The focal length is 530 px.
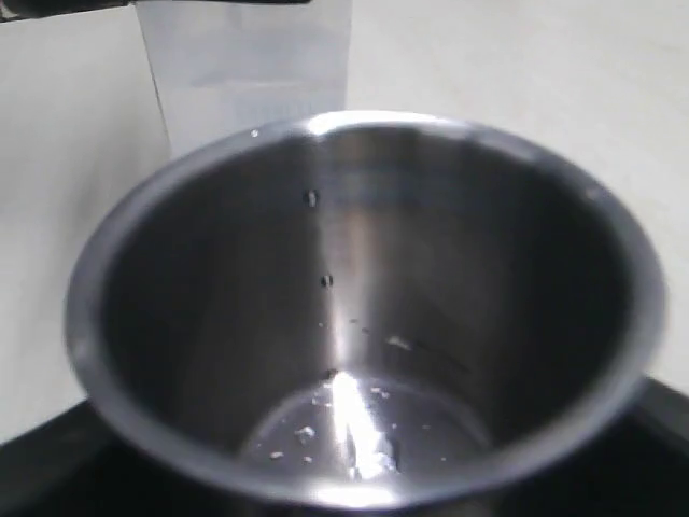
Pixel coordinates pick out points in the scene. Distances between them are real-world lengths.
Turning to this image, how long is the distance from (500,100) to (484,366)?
7.91 inches

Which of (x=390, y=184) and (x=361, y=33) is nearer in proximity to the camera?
(x=390, y=184)

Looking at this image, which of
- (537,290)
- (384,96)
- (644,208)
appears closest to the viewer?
(537,290)

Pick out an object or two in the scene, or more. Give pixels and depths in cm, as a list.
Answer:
- cup (355,323): 13.7 cm

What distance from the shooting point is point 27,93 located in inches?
12.56

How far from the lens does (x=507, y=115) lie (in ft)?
0.90

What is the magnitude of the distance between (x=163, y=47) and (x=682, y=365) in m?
0.18

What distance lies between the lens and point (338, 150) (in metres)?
0.12

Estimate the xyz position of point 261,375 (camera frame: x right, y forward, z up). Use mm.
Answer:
(-20, 129, -34)

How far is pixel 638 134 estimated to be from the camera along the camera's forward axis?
0.833 feet

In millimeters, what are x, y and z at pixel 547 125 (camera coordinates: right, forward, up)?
(101, 264, 55)

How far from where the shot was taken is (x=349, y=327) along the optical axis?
137mm

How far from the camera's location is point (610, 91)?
0.29 metres

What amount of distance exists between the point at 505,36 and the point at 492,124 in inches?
5.16

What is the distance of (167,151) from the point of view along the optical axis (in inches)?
10.13

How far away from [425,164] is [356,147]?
0.02m

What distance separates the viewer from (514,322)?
0.371 feet
